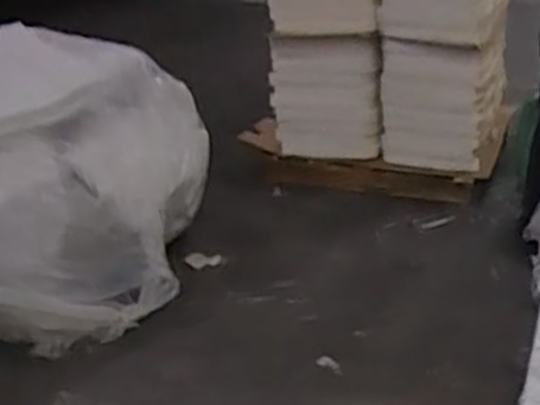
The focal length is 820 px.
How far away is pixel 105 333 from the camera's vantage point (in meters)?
2.60

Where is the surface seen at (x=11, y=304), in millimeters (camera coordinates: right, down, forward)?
(-694, 284, 2403)

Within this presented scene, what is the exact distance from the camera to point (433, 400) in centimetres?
219.0

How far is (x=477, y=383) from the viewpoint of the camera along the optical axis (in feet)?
7.31

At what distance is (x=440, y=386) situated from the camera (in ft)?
7.37

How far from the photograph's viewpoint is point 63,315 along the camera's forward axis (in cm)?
243.0

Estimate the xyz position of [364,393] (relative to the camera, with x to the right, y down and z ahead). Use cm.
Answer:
(26.7, 53.9, 227.9)

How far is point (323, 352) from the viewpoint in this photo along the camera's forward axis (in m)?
2.44

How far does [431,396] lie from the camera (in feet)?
7.28

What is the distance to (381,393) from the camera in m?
2.28

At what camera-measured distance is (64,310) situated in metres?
2.42
